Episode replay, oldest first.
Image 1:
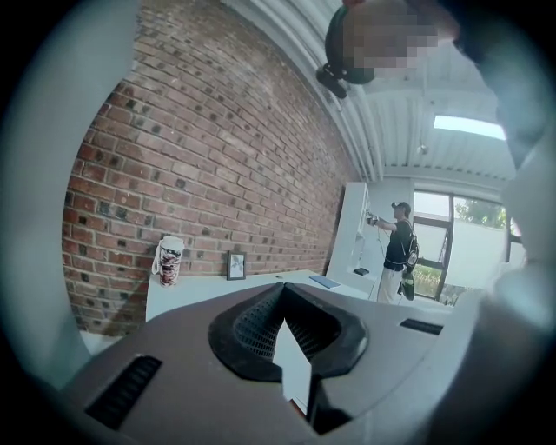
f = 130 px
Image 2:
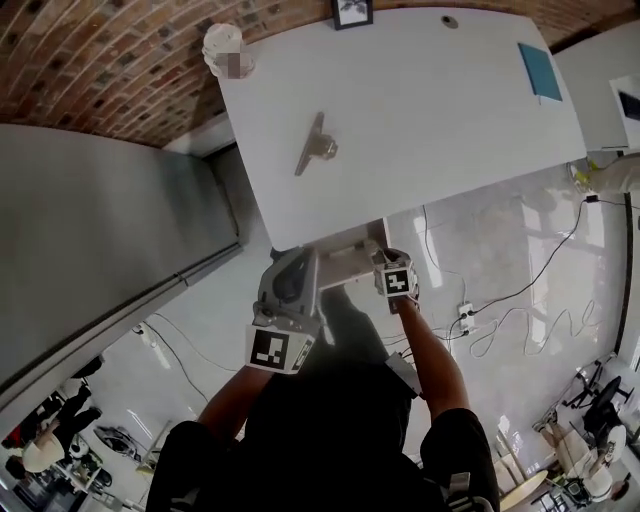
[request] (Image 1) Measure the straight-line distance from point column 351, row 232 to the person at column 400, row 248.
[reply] About 61.3 cm, straight-line.
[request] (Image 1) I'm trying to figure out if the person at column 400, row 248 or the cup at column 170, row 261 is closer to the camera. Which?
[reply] That's the cup.
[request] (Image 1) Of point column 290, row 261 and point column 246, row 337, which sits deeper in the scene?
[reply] It would be point column 290, row 261.
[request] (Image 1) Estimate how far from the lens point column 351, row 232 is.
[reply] Approximately 147.8 cm.
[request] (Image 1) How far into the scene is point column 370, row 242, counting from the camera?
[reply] Estimated at 221.2 cm.
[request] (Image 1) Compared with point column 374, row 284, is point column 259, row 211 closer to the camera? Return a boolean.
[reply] True
